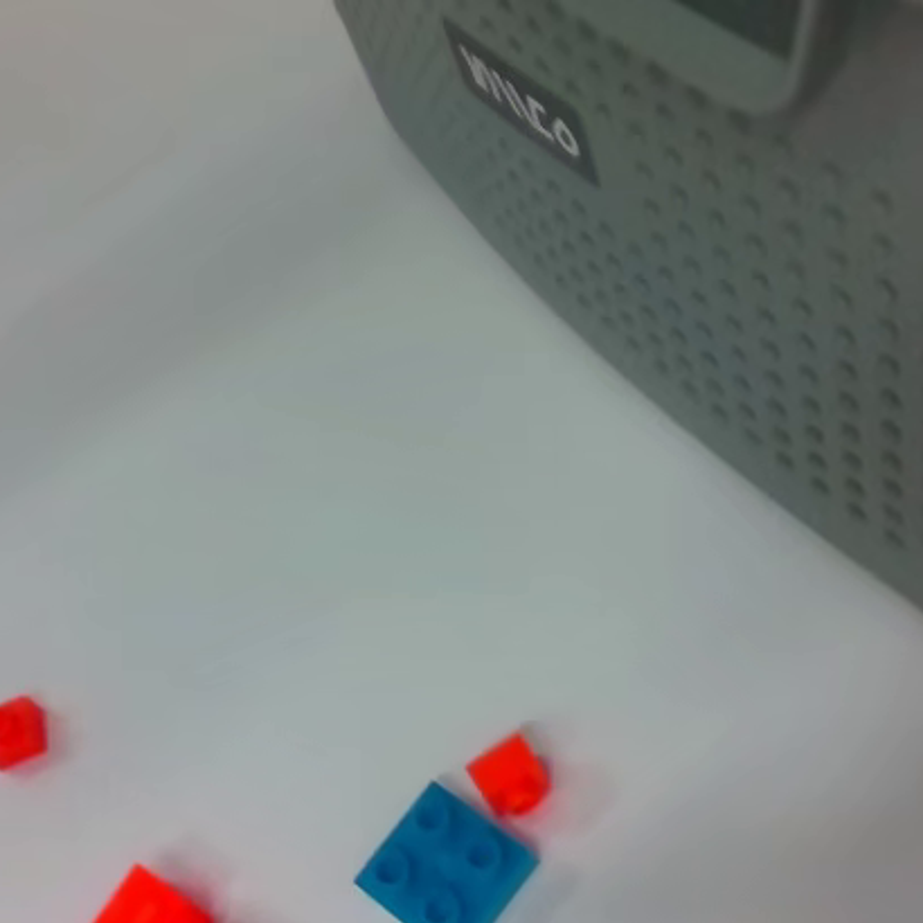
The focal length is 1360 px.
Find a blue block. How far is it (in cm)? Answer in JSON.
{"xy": [446, 872], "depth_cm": 32.0}
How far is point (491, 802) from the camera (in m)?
0.326
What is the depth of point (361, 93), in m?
0.481
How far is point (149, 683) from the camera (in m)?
0.389
